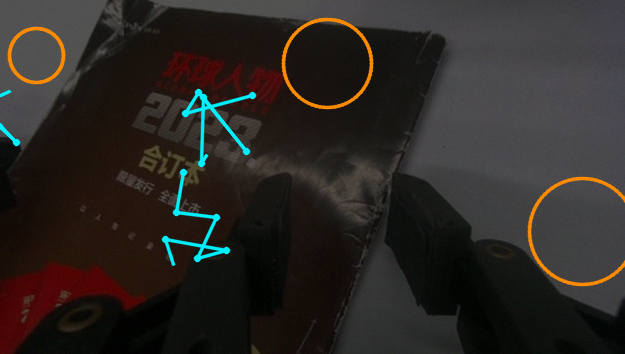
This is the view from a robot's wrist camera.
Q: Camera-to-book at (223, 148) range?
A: about 15.4 cm
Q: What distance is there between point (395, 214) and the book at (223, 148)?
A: about 9.5 cm
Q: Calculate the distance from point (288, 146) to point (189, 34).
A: about 10.2 cm
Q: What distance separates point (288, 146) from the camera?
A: about 14.3 cm
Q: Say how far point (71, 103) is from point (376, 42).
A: about 19.2 cm
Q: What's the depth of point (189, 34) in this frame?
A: about 18.6 cm
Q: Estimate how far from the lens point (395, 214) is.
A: about 9.0 cm
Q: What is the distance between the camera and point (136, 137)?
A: about 17.3 cm
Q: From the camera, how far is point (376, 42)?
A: about 14.6 cm
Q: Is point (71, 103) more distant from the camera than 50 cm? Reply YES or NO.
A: NO
